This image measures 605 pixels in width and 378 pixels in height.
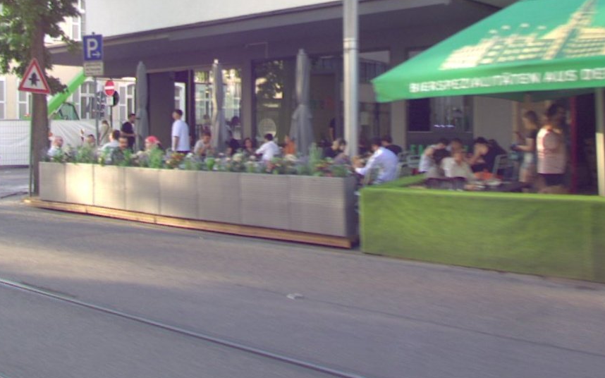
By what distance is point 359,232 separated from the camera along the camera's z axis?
31.1 feet

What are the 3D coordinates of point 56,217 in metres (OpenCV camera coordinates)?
(-4.69, 0.52, 13.26)

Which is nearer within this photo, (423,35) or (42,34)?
(423,35)

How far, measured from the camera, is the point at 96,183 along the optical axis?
12707 mm

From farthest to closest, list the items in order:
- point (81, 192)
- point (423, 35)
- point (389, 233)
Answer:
point (423, 35), point (81, 192), point (389, 233)

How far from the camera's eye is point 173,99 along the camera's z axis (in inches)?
902

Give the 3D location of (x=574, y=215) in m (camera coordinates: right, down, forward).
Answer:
(2.76, 0.25, 7.37)

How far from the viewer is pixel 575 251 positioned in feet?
24.3

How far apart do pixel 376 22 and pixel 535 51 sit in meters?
6.56

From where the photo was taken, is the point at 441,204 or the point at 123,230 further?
the point at 123,230

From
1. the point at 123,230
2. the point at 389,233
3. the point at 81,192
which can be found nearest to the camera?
the point at 389,233

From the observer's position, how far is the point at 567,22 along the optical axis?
303 inches

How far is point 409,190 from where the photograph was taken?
881 centimetres

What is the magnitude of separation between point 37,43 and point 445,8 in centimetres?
896

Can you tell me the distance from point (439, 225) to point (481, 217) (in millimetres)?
541

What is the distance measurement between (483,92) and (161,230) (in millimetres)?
6016

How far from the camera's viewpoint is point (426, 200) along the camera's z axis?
8418mm

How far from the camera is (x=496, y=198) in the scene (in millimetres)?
7917

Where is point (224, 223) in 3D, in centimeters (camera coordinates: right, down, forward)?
(-118, 50, 1063)

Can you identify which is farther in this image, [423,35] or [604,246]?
[423,35]

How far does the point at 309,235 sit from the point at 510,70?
3.53 meters

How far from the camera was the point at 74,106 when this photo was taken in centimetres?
3423

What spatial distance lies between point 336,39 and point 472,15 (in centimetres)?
352
